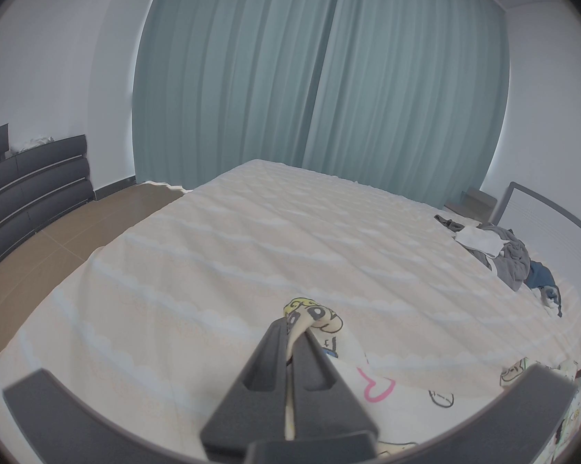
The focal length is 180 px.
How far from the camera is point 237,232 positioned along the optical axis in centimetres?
30.3

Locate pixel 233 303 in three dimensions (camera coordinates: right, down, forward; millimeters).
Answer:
(-62, 78, 183)

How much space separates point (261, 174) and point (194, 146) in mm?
998

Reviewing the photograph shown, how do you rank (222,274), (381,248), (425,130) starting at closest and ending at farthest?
(222,274), (381,248), (425,130)

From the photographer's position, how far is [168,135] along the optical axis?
47.35 inches

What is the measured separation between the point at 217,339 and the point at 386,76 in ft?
5.021

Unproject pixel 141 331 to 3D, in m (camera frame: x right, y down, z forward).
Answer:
(-0.142, 0.096, 0.125)

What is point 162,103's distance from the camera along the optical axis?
3.462 ft

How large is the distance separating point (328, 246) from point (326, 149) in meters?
1.059

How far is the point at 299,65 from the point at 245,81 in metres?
0.380

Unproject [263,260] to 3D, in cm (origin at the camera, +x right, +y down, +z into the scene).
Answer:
(-3.9, 4.1, 25.6)

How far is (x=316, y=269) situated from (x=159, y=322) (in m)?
0.208

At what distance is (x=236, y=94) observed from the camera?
102.8 cm

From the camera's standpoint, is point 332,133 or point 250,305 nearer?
point 250,305

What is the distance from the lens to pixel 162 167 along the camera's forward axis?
1369 millimetres

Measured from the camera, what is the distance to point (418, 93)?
2.914ft

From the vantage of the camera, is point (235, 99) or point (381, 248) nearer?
point (381, 248)

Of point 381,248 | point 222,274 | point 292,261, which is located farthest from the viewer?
point 381,248

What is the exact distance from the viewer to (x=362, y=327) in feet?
0.593

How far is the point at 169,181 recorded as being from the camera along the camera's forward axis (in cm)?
144.9

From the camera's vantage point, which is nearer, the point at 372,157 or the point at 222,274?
the point at 222,274

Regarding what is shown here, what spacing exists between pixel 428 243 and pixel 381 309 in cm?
34.9
